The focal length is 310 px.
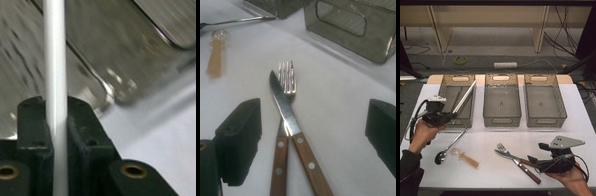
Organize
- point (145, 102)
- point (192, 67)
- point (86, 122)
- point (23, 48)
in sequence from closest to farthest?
point (86, 122), point (23, 48), point (145, 102), point (192, 67)

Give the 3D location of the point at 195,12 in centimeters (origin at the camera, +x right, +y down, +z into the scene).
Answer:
(9.1, -8.3, 32.9)

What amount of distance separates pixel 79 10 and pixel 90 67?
0.046m

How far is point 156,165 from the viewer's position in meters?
0.235

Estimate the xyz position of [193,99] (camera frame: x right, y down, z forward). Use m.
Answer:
(0.075, 0.001, 0.277)

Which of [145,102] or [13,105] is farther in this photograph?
[145,102]

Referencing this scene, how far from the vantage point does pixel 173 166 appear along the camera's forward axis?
23.9cm

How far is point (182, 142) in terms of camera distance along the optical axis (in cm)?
25.2

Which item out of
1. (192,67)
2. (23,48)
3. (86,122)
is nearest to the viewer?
(86,122)

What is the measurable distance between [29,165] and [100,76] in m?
0.174

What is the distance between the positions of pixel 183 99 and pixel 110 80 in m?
0.069

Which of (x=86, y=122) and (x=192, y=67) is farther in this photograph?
(x=192, y=67)

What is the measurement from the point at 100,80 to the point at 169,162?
0.077m

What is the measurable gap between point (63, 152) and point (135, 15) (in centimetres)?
12.6

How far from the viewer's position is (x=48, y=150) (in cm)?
7.9

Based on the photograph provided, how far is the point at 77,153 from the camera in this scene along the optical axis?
82mm

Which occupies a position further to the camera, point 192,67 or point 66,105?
point 192,67

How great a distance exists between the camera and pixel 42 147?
79 mm

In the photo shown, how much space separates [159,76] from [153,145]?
0.181 feet

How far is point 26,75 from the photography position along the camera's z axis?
21.9 centimetres

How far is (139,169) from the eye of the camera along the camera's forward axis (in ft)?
0.252

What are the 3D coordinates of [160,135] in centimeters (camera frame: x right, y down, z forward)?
(4.5, 2.8, 24.9)

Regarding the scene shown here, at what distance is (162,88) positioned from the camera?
0.888 ft
